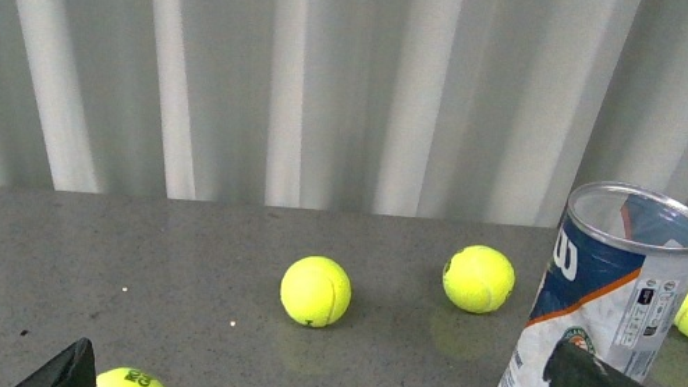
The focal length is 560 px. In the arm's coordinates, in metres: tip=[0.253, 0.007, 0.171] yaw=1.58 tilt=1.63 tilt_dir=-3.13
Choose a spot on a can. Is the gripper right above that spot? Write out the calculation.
Can: pixel (602, 325)
Spot straight below the gripper: below the picture
Gap right in the picture ≈ 0.189 m
Gap up in the picture ≈ 0.185 m
Picture right, in the arm's axes = (cos(yaw), sin(yaw)) = (cos(1.58), sin(1.58)) = (-0.009, 1.000)
Picture up, in the arm's axes = (-sin(yaw), cos(yaw)) = (-1.000, -0.009)
Move = gap right × picture right + gap up × picture up = 0.189 × (-0.009, 1.000) + 0.185 × (-1.000, -0.009) = (-0.187, 0.187) m
New position = tip + move = (0.253, 0.007) + (-0.187, 0.187) = (0.066, 0.194) m
Distance to move = √((-0.187)² + 0.187²) = 0.264 m
Lined up (within 0.02 m)? 0.264 ≥ 0.02, so no
